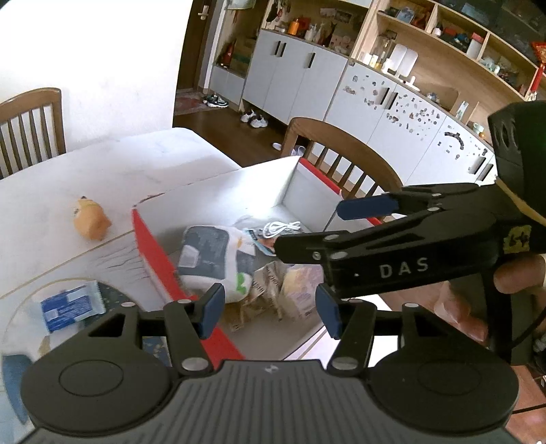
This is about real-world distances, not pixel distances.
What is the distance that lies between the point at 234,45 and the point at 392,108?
182.6cm

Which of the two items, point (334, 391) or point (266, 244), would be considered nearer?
point (334, 391)

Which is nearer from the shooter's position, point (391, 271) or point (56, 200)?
point (391, 271)

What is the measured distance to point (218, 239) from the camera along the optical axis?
0.32 metres

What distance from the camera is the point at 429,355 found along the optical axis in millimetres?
55

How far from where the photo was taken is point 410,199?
0.606 ft

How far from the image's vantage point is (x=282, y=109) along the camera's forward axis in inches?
85.82

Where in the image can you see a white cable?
(280, 227)

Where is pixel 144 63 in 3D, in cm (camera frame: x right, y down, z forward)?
(-58.6, -75.8, 89.7)

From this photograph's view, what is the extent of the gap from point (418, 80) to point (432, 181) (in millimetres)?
819

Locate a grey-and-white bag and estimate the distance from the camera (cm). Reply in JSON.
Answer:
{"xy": [215, 256], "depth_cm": 29.5}

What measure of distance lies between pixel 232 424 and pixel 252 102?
2708 mm

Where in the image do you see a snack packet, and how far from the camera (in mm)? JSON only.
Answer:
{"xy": [300, 283], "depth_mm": 290}

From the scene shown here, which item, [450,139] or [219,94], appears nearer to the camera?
[450,139]

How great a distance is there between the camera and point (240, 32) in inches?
87.19

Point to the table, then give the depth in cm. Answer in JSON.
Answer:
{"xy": [102, 171], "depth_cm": 41.6}

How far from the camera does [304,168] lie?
0.41 meters

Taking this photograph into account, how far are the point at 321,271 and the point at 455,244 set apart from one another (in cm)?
22.4

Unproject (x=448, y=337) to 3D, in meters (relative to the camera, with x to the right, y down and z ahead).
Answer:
(0.056, 0.035, 0.060)

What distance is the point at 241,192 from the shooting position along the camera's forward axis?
14.62 inches

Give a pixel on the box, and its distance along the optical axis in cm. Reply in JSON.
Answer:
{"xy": [239, 186], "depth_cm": 36.0}

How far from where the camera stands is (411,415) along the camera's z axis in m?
0.04

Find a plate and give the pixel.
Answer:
[20, 307]
